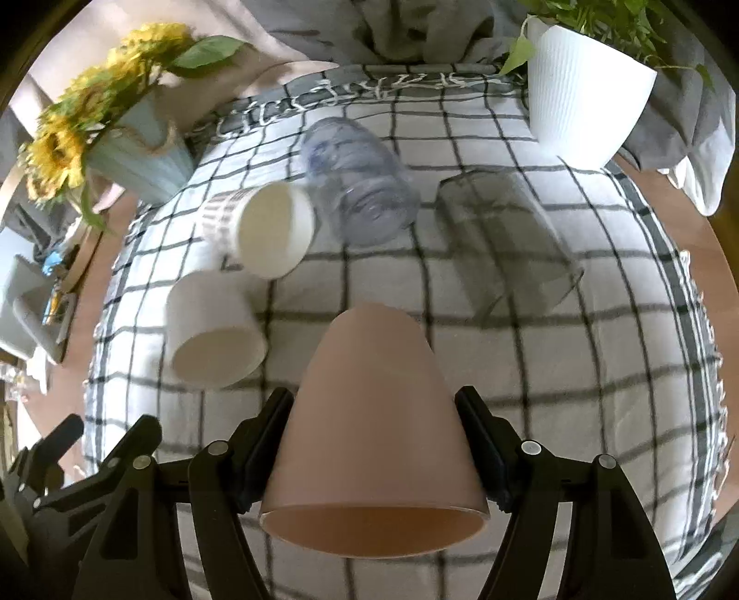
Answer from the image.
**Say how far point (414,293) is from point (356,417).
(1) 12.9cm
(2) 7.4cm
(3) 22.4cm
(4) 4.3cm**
1

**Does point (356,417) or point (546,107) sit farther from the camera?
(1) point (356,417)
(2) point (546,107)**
2

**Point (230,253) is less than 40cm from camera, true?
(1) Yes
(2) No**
1

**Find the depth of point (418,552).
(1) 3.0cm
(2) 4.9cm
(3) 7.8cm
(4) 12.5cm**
3

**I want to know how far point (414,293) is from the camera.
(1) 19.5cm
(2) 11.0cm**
1

